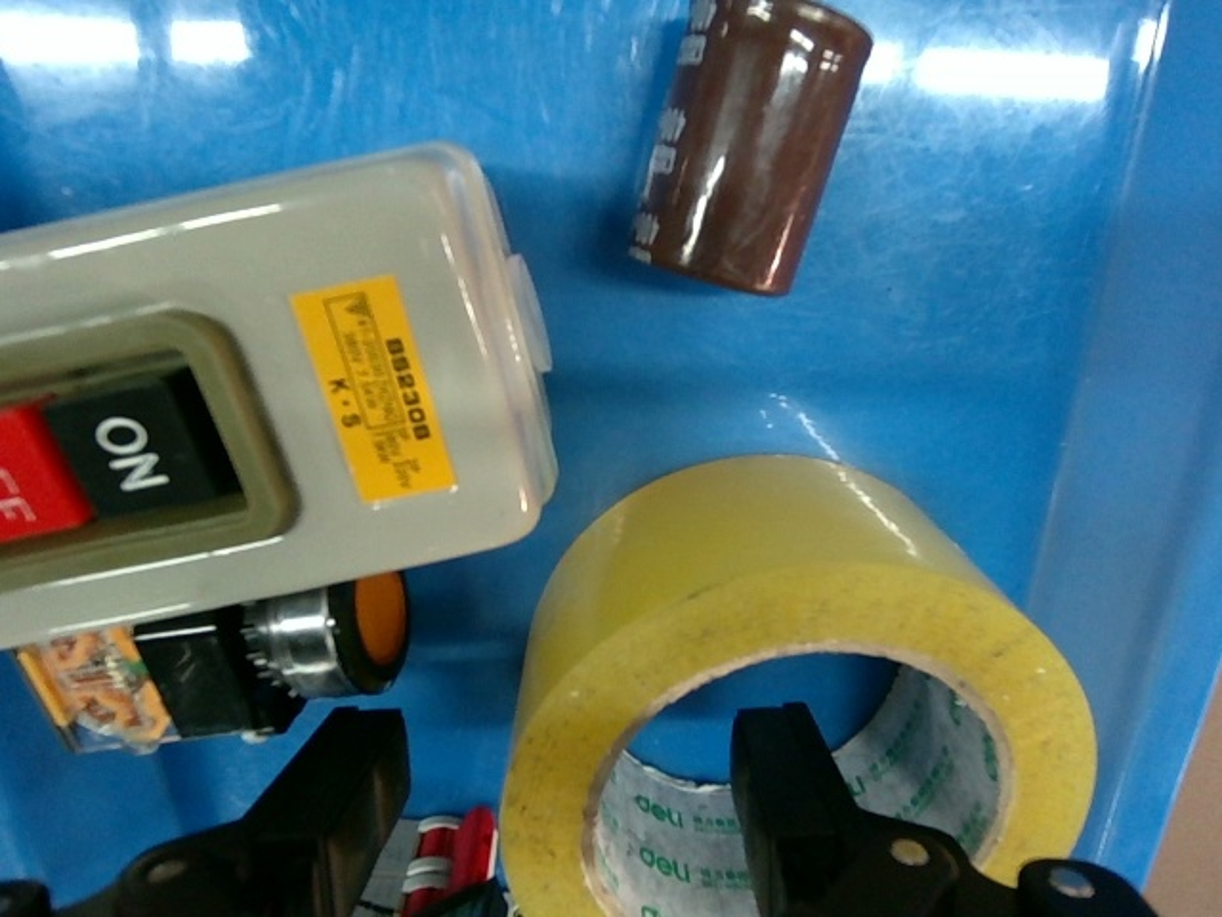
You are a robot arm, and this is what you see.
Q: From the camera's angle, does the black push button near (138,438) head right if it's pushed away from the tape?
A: No.
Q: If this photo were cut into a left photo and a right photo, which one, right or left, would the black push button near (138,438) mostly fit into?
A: Left.
